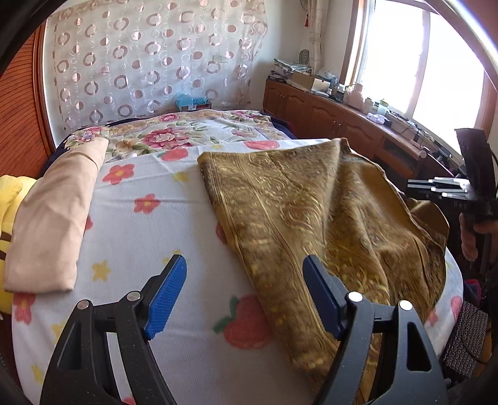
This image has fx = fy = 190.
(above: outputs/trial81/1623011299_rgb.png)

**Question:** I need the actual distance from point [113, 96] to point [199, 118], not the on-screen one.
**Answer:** Approx. 106.6 cm

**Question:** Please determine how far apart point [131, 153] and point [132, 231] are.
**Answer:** Approx. 77.2 cm

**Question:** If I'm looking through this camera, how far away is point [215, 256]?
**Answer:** Approx. 17.7 cm

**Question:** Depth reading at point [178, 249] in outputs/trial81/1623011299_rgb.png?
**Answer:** Approx. 17.7 cm

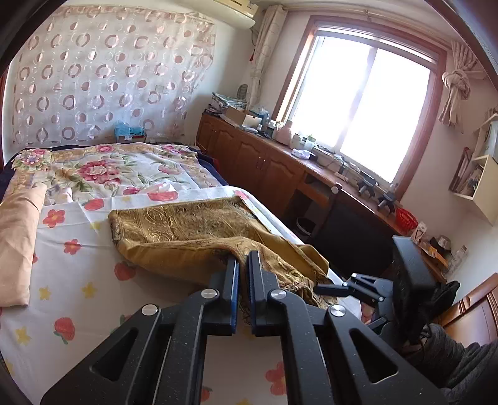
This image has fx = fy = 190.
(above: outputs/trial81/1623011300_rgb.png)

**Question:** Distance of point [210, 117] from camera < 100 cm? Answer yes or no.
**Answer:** No

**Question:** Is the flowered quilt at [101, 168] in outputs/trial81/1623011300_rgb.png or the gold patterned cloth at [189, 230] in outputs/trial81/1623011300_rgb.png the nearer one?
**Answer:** The gold patterned cloth

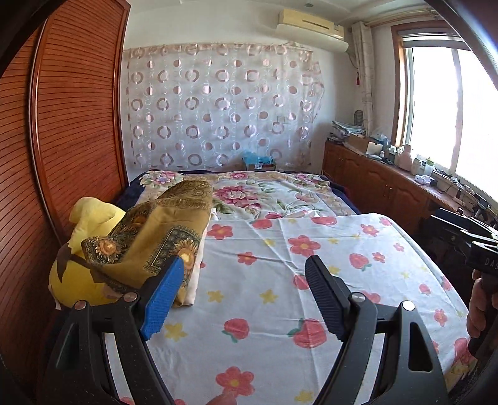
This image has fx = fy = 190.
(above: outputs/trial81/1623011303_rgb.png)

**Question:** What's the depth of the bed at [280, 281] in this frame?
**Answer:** Approx. 29.1 cm

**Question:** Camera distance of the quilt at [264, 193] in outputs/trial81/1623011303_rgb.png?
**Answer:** Approx. 121.7 cm

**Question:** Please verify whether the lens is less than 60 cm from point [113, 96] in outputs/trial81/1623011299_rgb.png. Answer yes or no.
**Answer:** No

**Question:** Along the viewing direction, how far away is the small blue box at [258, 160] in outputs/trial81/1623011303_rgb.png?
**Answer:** Approx. 195.4 cm

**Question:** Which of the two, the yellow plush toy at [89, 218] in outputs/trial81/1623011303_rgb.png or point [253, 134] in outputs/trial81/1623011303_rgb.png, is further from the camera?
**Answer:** Point [253, 134] in outputs/trial81/1623011303_rgb.png

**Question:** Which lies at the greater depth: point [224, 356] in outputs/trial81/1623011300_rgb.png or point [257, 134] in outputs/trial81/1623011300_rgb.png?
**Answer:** Point [257, 134] in outputs/trial81/1623011300_rgb.png

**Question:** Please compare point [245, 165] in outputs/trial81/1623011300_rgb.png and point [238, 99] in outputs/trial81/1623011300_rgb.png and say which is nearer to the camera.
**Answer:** Point [245, 165] in outputs/trial81/1623011300_rgb.png

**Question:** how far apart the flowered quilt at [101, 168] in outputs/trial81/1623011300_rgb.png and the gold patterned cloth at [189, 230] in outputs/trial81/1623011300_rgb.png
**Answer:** Approx. 92.2 cm

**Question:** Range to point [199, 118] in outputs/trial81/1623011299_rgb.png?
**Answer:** Approx. 115.9 cm

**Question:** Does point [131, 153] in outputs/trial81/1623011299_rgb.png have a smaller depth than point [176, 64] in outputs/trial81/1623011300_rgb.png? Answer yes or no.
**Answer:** Yes

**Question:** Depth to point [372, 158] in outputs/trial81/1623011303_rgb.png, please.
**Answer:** Approx. 147.2 cm

